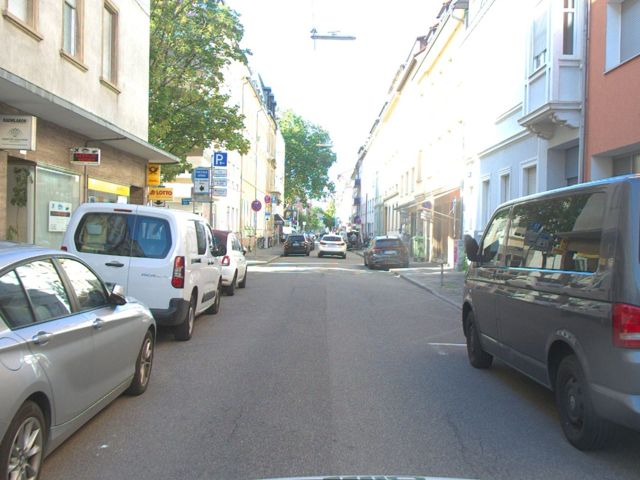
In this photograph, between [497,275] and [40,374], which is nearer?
[40,374]

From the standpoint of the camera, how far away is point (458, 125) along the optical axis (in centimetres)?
2857

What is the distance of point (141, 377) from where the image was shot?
598cm

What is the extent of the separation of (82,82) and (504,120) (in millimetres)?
12935

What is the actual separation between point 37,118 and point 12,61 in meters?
1.30

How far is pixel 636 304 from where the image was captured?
4.05 meters

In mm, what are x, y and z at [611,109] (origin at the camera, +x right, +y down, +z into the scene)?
(5890, -2530, 12877)

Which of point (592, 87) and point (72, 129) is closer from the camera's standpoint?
point (592, 87)

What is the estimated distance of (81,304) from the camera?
4578mm

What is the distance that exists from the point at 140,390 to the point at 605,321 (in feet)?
13.6

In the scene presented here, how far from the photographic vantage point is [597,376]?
14.5 ft

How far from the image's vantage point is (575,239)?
4.90 metres

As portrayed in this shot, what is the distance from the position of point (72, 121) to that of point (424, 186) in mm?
25694

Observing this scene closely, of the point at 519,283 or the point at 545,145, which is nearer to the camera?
the point at 519,283

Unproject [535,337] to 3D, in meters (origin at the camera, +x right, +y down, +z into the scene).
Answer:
(1.88, 0.82, 5.59)

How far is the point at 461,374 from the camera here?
286 inches

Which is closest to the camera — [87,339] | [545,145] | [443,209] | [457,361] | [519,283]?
[87,339]

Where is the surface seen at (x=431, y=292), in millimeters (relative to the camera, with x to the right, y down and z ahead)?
(3143, 1399, 18095)

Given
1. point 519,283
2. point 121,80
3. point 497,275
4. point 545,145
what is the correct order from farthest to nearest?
point 121,80, point 545,145, point 497,275, point 519,283

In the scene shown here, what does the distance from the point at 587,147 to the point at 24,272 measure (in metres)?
12.7

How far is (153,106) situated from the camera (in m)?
24.1

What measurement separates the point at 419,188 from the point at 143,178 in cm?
2111

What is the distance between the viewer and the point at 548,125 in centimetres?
1622
